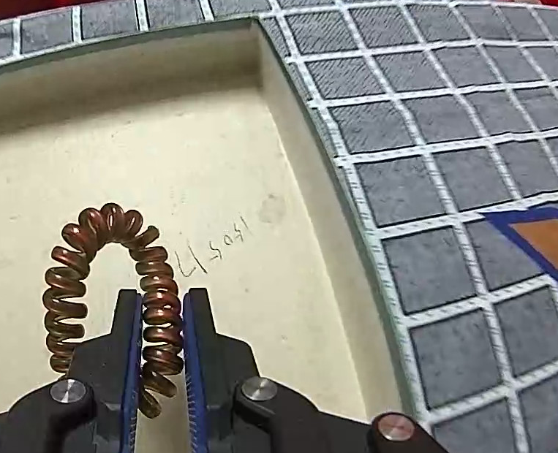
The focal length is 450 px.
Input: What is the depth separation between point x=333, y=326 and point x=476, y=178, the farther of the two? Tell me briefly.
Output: Just about 0.042 meters.
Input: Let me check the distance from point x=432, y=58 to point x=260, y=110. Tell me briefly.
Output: Roughly 0.120 meters.
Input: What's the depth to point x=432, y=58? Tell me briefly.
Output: 0.253 meters, roughly.
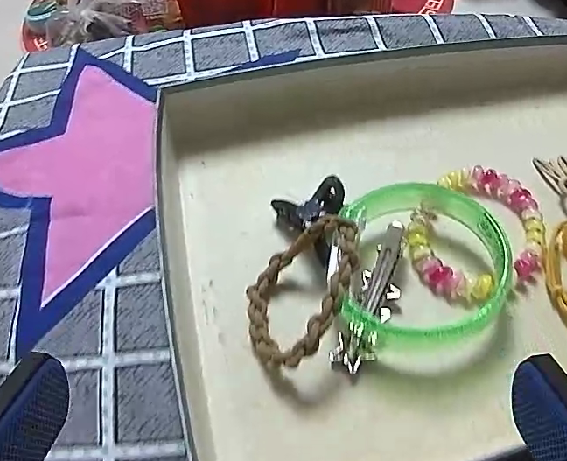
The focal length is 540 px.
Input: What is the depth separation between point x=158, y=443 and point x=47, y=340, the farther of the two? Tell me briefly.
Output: Just about 0.029 meters.
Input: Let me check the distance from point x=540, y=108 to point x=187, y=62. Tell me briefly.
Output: Roughly 0.227 meters.
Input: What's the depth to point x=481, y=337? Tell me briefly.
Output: 0.201 meters, roughly.
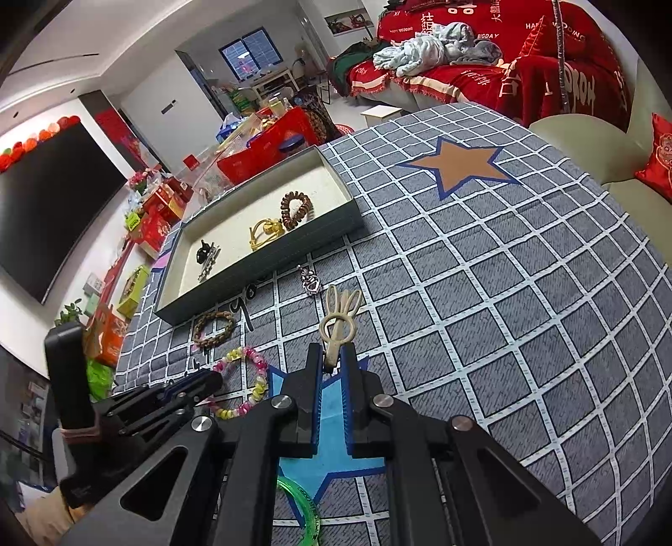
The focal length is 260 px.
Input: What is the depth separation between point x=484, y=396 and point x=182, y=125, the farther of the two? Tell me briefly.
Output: Just about 3.231 meters.
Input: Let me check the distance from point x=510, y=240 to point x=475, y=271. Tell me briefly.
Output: Roughly 0.050 meters.
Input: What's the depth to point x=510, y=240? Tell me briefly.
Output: 0.186 meters, roughly.
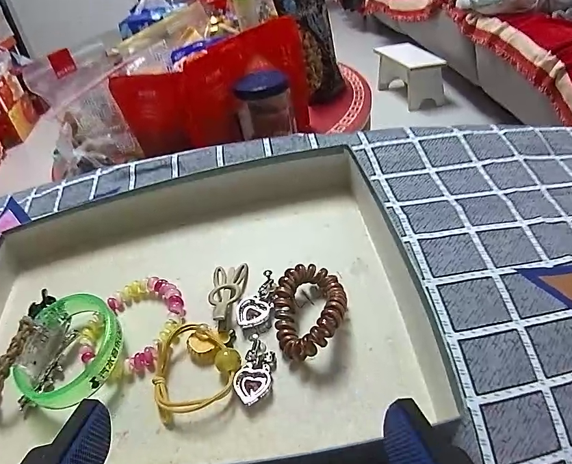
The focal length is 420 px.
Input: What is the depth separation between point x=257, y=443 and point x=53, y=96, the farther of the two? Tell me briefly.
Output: Just about 0.582 meters.
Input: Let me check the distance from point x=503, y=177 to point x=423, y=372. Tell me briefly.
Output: Roughly 0.197 meters.
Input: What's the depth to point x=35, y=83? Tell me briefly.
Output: 0.733 meters, roughly.
